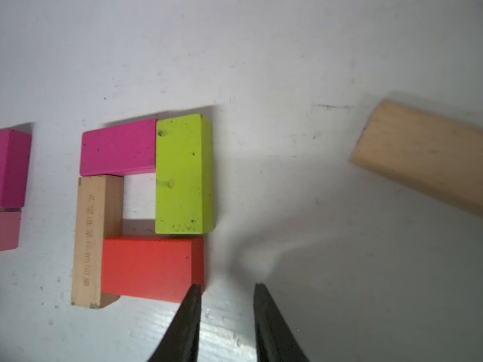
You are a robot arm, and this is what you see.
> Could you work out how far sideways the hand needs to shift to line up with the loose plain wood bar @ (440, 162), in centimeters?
Something like 8.1 cm right.
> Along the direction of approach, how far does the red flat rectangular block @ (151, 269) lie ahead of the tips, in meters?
It's 0.016 m.
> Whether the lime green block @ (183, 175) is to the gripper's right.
no
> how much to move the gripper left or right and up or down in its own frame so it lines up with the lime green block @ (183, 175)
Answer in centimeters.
The gripper should go 2.4 cm left and 4.0 cm up.
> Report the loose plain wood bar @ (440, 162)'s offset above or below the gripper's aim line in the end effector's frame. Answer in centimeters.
It's 5.8 cm up in the gripper's frame.
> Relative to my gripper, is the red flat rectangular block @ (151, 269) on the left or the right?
Left, no doubt.
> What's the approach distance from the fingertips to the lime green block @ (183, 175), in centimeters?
About 3.6 cm, forward only.
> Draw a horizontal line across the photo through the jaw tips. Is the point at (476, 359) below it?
Yes.
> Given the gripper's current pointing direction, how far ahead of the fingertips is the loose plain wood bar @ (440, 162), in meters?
Estimated 0.010 m.
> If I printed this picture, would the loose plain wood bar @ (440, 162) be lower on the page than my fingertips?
No.
